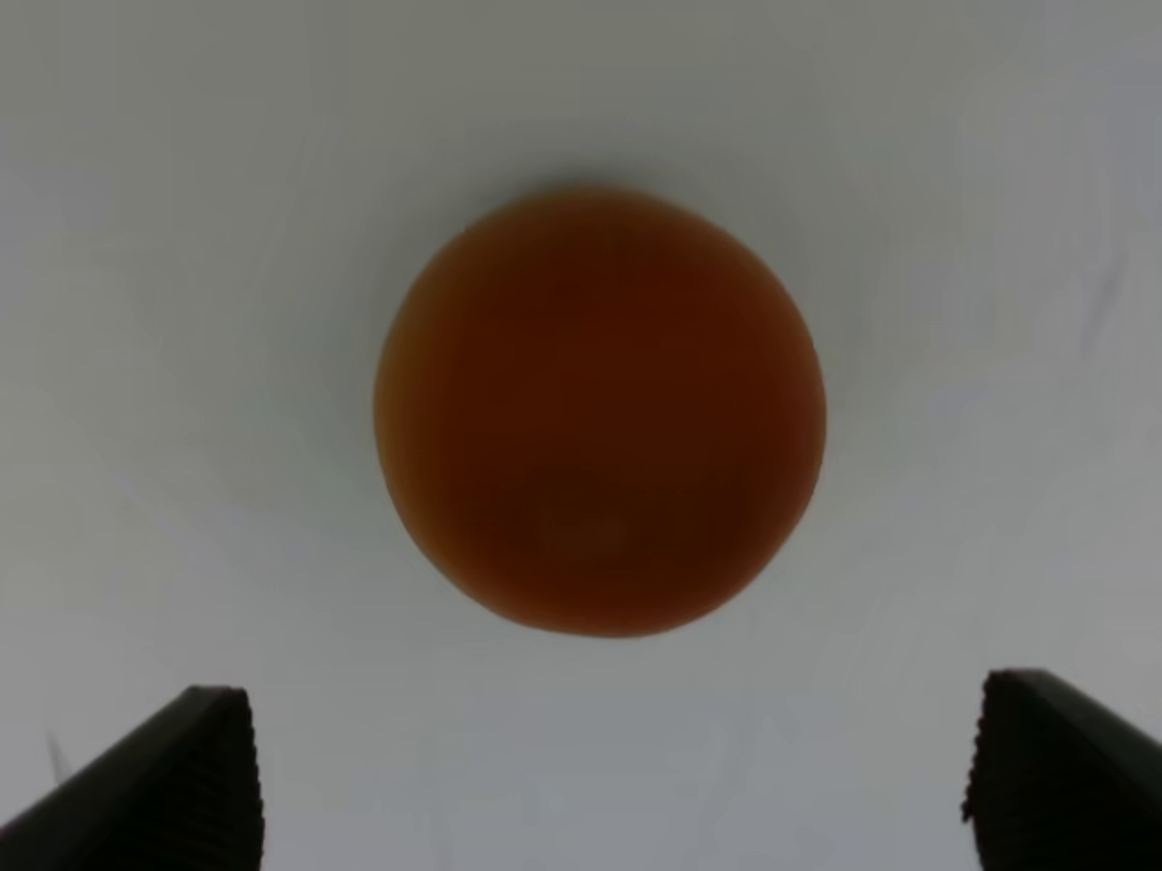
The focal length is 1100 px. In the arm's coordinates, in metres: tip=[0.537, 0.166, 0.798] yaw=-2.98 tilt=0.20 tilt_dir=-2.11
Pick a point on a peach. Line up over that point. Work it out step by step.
Peach: pixel (600, 411)
Where the gripper would land: (588, 611)
Gap right in the image ≈ 0.002 m
Gap up in the image ≈ 0.029 m
Image right, in the arm's axes = (cos(yaw), sin(yaw)) = (cos(-2.98), sin(-2.98)) = (-0.987, -0.161)
Image up, in the arm's axes = (-sin(yaw), cos(yaw)) = (0.161, -0.987)
Move = gap right × image right + gap up × image up = 0.002 × (-0.987, -0.161) + 0.029 × (0.161, -0.987) = (0.003, -0.029) m
Goal = tip + move = (0.537, 0.166) + (0.003, -0.029) = (0.540, 0.137) m
Distance to move = √(0.003² + (-0.029)²) = 0.029 m
Lined up before moving (within 0.02 m)? 0.029 ≥ 0.02, so no
